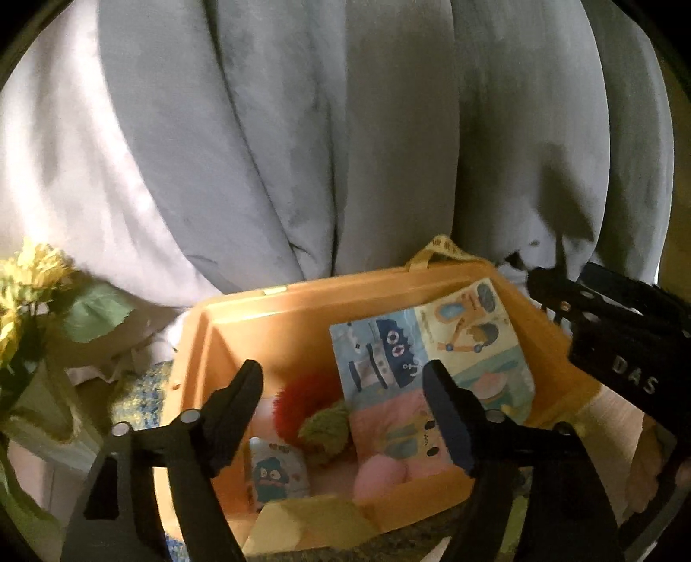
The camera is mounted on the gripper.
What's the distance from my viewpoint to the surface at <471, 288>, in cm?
I'd estimate 23.2cm.

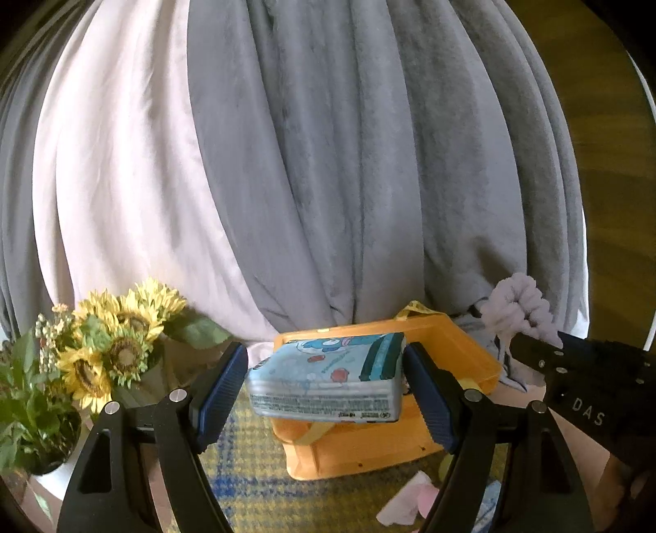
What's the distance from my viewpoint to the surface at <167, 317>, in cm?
I'd estimate 32.2cm.

